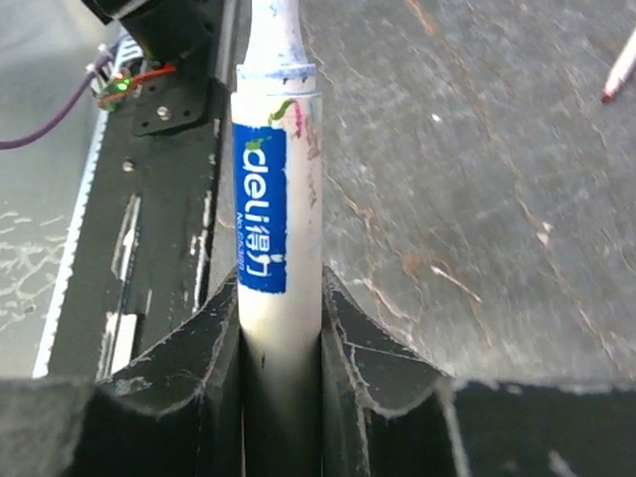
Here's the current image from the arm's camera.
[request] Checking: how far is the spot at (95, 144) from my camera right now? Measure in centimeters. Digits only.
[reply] 49.1
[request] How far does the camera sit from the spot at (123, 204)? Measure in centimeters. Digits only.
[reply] 44.2
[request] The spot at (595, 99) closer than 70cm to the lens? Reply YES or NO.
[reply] YES
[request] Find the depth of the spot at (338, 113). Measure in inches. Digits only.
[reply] 16.3
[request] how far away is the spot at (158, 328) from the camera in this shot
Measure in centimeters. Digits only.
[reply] 38.0
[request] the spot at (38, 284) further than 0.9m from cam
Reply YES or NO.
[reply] NO
